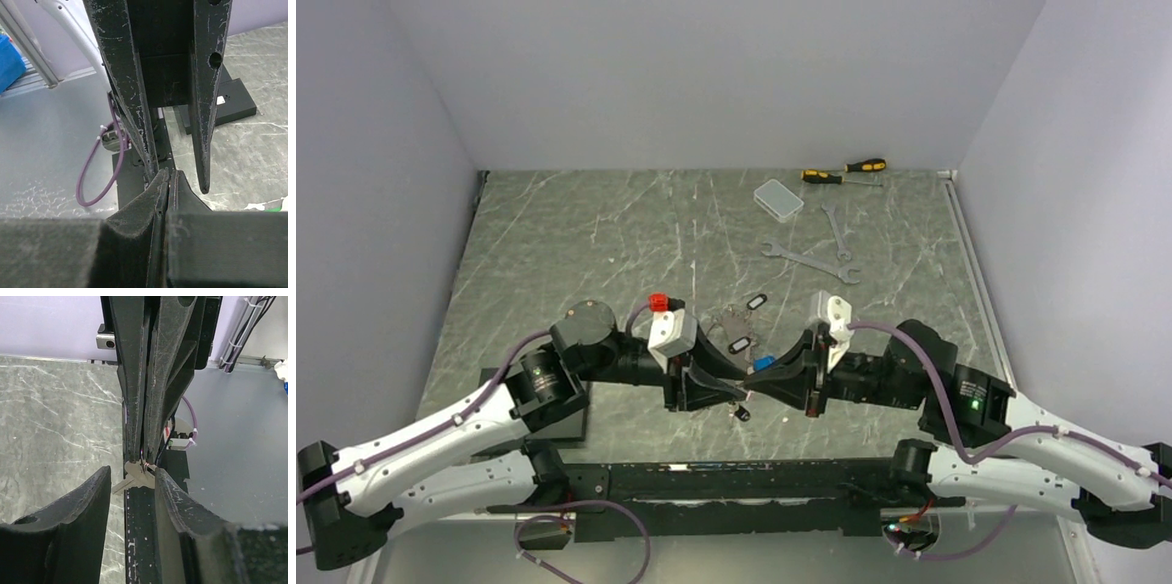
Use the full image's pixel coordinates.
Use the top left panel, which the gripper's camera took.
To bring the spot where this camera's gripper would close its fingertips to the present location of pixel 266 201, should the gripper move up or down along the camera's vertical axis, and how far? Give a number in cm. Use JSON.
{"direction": "down", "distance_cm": 8.2}

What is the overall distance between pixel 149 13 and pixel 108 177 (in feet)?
1.420

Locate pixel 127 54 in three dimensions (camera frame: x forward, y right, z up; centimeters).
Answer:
(14.5, -0.9, 4.9)

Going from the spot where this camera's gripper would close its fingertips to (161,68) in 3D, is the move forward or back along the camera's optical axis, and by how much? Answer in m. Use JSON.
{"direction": "forward", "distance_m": 0.027}

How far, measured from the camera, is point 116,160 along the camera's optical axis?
56.7 centimetres

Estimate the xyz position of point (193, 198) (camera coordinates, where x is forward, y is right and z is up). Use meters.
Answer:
(0.096, 0.018, -0.020)

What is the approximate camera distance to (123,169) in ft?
1.796

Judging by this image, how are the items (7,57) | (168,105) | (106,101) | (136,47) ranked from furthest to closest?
(7,57) > (106,101) > (168,105) > (136,47)

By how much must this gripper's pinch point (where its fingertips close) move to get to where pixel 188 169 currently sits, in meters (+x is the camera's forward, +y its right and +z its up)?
(0.360, 0.072, -0.032)

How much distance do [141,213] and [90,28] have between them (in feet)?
1.444

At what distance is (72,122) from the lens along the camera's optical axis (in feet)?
2.224

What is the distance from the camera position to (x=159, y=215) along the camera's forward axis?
0.271 feet

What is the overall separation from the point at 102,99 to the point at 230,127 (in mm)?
340

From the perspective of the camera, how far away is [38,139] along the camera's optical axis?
0.677m

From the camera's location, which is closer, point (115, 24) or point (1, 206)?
point (115, 24)

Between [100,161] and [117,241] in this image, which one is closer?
[117,241]

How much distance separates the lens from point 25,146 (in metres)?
0.675

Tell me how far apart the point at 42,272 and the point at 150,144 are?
12.8cm

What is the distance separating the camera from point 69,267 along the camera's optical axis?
3.2 centimetres

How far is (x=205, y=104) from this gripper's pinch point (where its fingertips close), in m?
0.046

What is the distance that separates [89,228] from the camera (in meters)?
0.034

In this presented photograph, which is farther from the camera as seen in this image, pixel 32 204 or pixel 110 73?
pixel 32 204

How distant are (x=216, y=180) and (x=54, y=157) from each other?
0.368 metres

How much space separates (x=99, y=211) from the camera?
0.510 metres

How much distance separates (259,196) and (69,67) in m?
0.627

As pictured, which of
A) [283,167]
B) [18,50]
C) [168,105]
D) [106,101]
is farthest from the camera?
[18,50]

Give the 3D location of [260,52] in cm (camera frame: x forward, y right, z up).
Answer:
(64.6, 30.7, 24.2)
